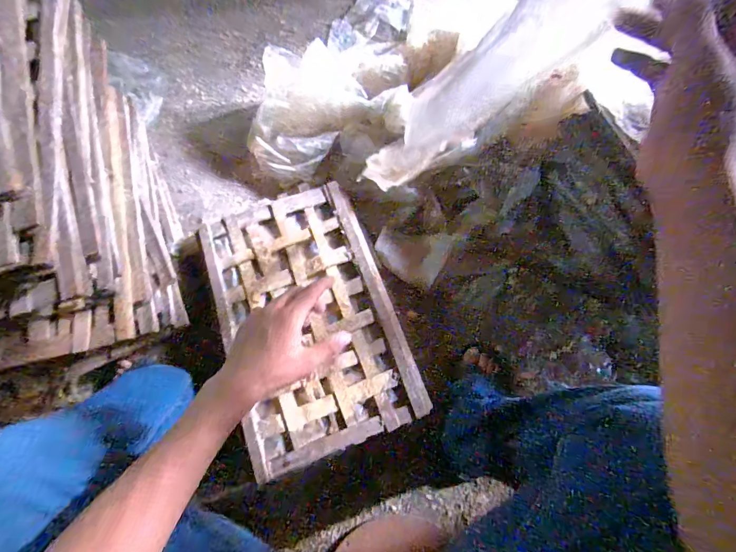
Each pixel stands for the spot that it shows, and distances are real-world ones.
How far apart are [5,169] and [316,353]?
42.7cm

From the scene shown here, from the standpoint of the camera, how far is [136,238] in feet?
2.40

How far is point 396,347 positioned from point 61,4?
793mm

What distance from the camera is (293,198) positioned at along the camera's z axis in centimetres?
88.9

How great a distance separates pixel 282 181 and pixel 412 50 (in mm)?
447

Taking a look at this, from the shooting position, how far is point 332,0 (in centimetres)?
120.3

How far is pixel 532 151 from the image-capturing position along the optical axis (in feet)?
2.56

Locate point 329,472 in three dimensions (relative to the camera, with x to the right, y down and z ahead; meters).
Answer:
(-0.069, 0.352, 0.699)

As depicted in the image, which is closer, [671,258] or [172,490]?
[172,490]

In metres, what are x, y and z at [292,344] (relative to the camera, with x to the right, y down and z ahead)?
(-0.077, 0.070, 0.398)

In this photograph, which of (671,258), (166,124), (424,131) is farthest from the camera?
(166,124)

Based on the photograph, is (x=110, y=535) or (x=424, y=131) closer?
(x=110, y=535)

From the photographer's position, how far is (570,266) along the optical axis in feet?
2.33

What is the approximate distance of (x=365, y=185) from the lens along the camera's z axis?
89.8 centimetres

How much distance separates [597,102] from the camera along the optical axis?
736 mm

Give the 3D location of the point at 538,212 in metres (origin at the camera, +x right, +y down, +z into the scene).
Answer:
(0.338, -0.127, 0.772)

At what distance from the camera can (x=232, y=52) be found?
1122 mm

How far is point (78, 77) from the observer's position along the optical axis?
2.230ft

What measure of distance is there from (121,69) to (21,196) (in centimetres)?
77.4

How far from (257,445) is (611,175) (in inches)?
30.86

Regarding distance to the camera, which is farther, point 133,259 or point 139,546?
point 133,259

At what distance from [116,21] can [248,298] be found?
878 mm

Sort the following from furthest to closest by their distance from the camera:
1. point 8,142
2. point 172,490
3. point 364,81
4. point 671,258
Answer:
point 364,81 → point 671,258 → point 8,142 → point 172,490
